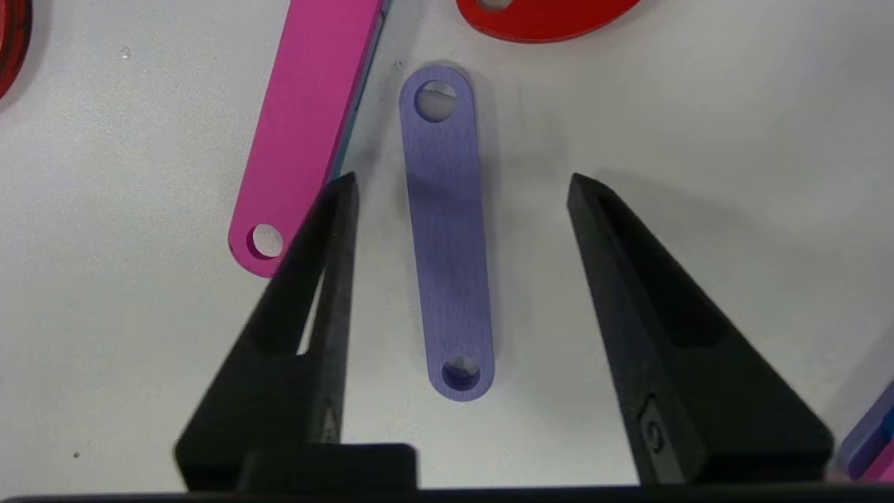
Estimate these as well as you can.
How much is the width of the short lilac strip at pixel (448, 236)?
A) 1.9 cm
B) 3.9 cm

A) 1.9 cm

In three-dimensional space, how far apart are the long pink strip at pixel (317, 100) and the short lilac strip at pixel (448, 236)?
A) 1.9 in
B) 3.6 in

A) 1.9 in

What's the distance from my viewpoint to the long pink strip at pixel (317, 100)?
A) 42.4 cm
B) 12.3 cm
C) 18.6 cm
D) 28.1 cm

B) 12.3 cm

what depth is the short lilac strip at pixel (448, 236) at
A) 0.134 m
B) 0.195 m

A) 0.134 m

